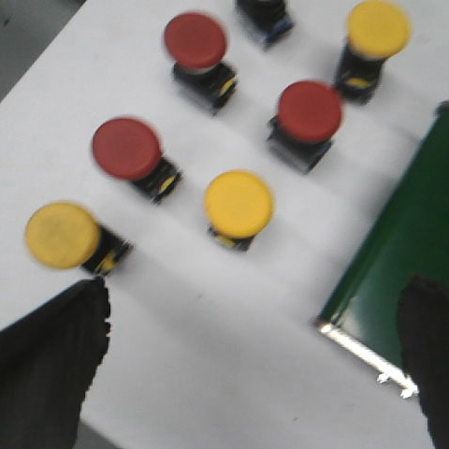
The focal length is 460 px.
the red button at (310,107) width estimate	36 mm
